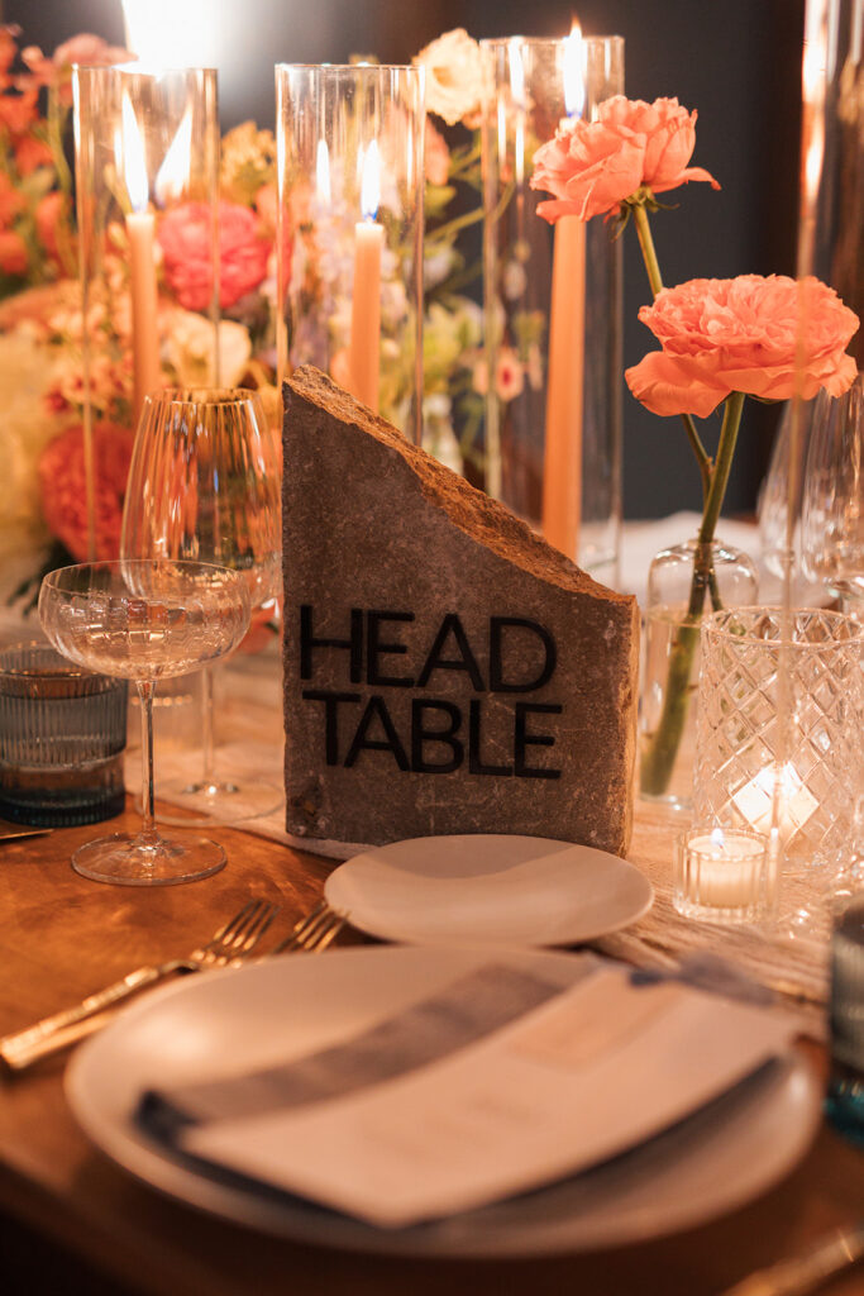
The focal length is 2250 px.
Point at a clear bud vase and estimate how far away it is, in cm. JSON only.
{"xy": [681, 656], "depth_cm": 115.6}
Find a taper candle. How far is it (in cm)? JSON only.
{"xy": [566, 358], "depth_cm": 121.2}
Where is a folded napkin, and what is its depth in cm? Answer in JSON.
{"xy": [477, 1090], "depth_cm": 84.3}
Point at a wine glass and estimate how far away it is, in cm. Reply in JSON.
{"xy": [210, 524], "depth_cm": 119.0}
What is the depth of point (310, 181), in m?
1.209
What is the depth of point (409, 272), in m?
1.237
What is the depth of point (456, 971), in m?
0.921
